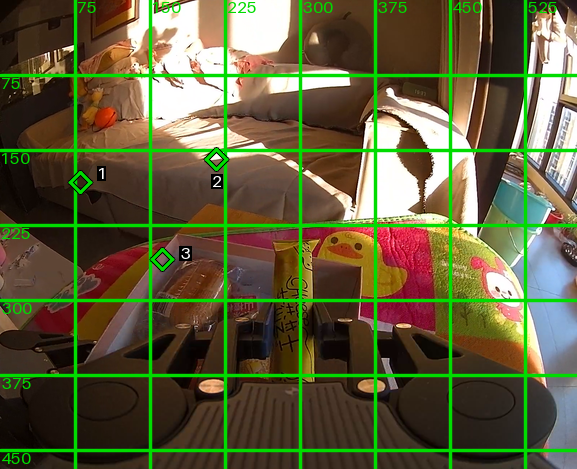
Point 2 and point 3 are 62.5cm apart.
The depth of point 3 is 25.3cm.
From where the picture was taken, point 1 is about 100.4cm away.
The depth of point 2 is 80.0cm.
